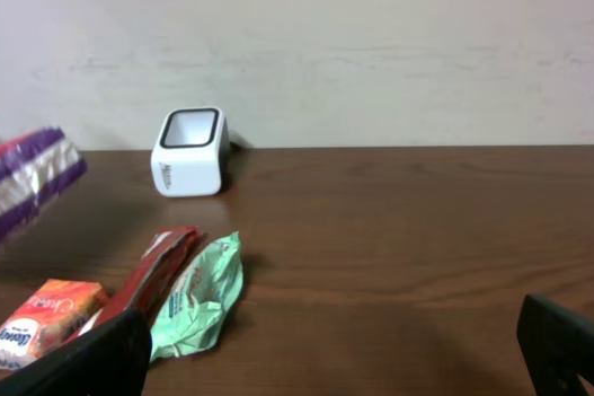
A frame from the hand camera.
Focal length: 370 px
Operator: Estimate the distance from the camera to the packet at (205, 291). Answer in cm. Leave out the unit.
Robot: 28.8
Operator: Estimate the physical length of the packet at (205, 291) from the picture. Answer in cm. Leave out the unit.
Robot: 10.7
